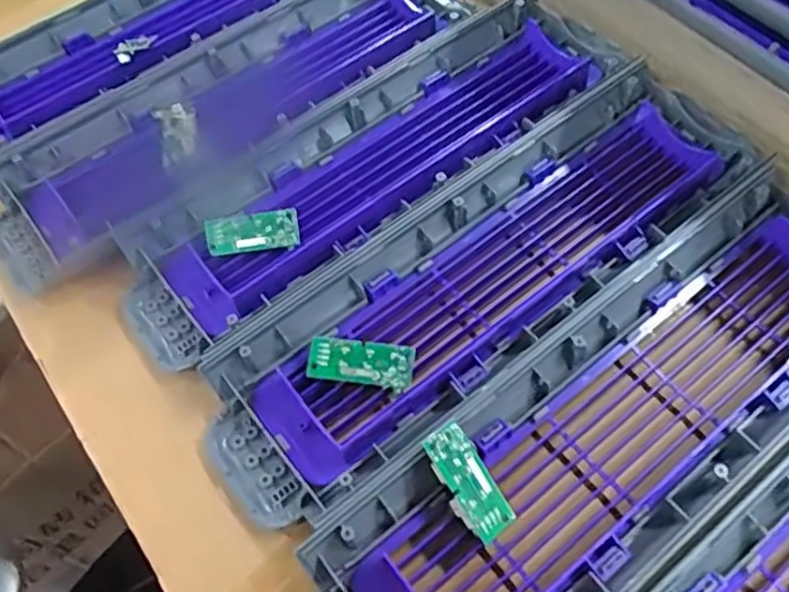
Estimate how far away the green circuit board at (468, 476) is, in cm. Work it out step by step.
Edges: (432, 432), (496, 539)
Real size: about 4.6 cm
Size in the image = sqrt((496 - 432)^2 + (539 - 432)^2) = 125 px
Focal length: about 710 px
Distance from the camera = focal length * real size / size in the image = 710 * 4.6 / 125 = 26.1 cm
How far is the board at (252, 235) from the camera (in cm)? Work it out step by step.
Edges: (205, 238), (299, 226)
Real size: about 4.5 cm
Size in the image = sqrt((299 - 205)^2 + (238 - 226)^2) = 95 px
Distance from the camera = focal length * real size / size in the image = 710 * 4.5 / 95 = 33.6 cm
